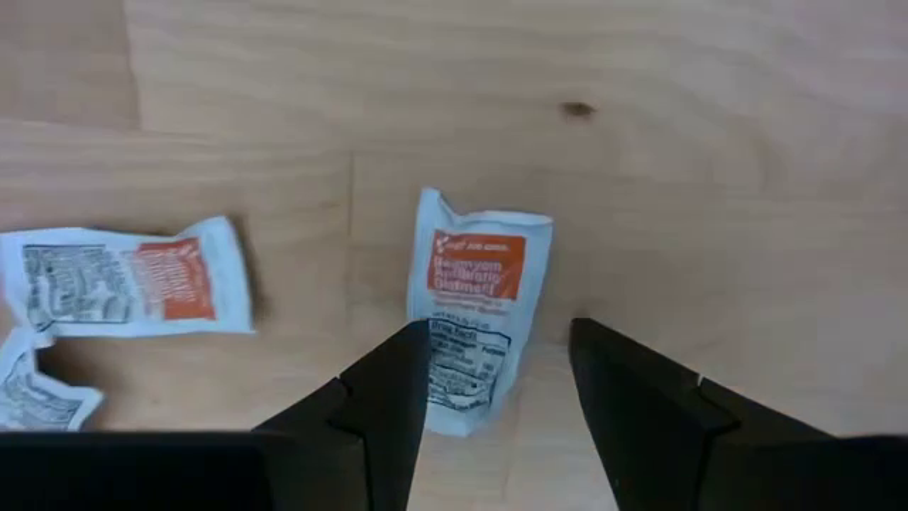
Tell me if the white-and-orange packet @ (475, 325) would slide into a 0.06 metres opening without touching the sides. Yep
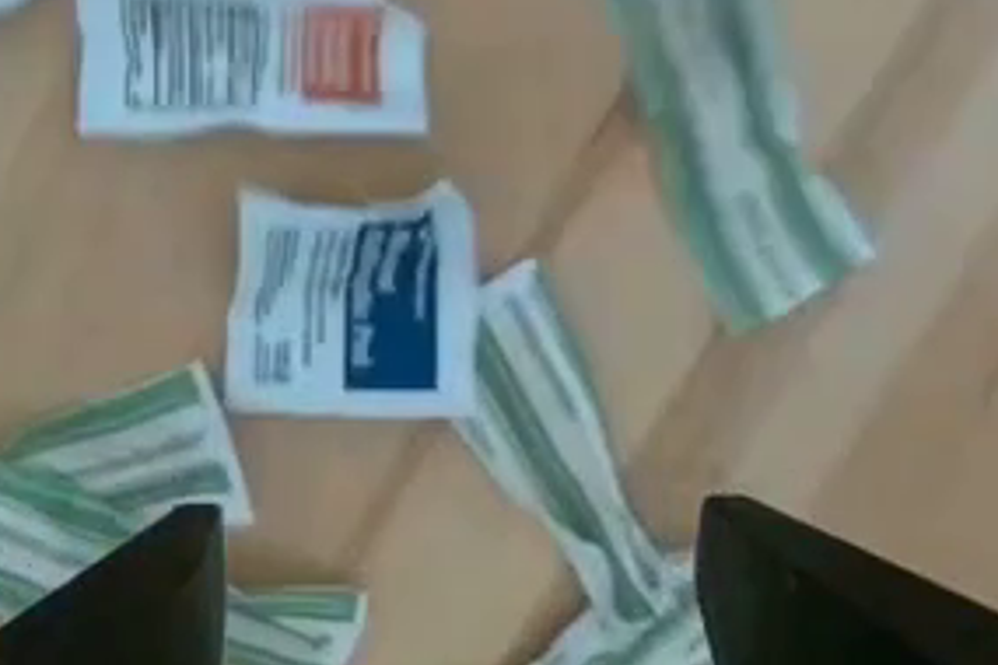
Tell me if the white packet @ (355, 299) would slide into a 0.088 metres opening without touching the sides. Yep
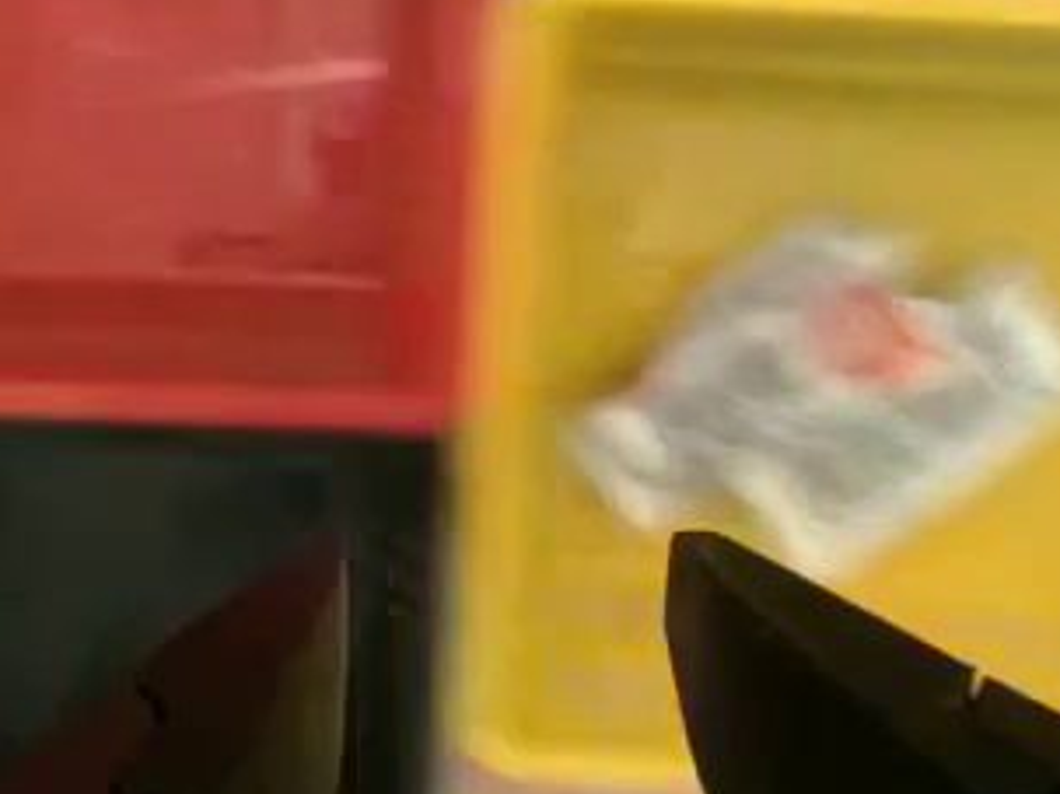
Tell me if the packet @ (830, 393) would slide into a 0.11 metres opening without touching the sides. Yep
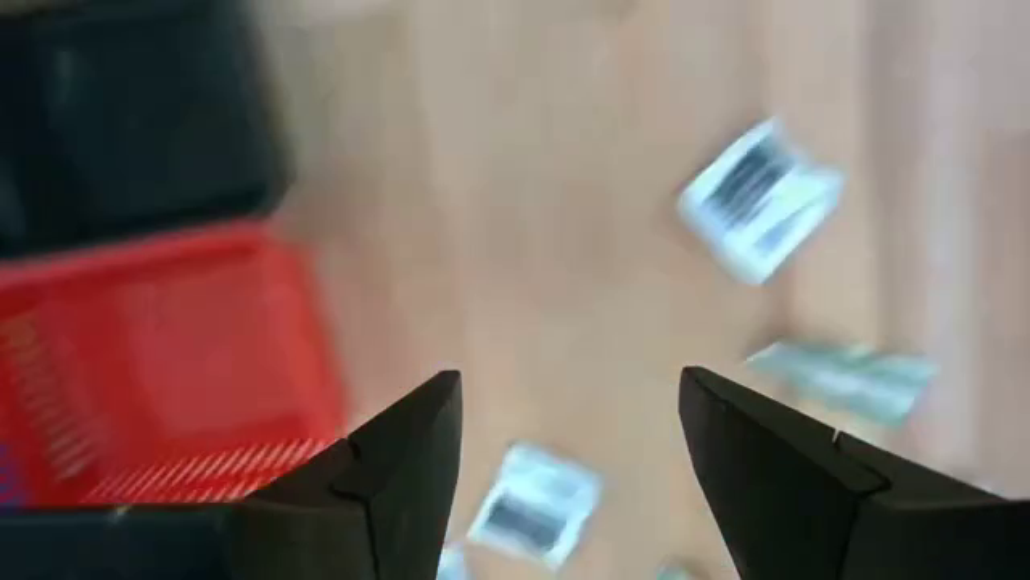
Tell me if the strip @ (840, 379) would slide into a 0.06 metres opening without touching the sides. Yep
